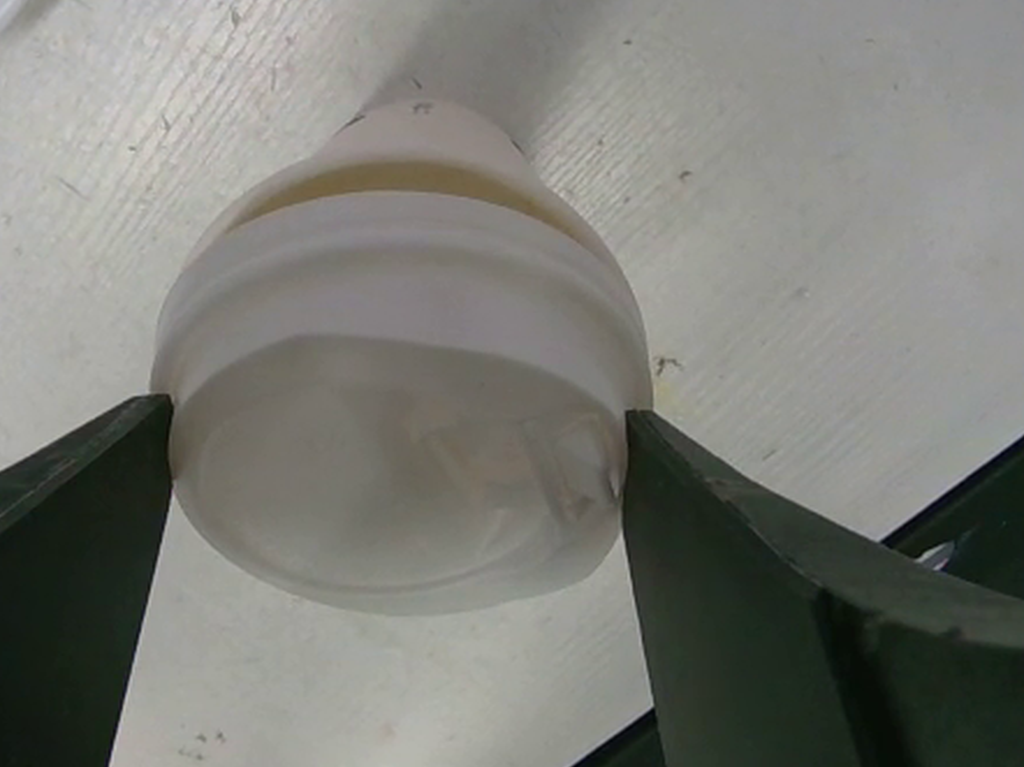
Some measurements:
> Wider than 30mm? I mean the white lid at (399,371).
Yep
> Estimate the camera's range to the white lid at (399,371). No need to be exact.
5in
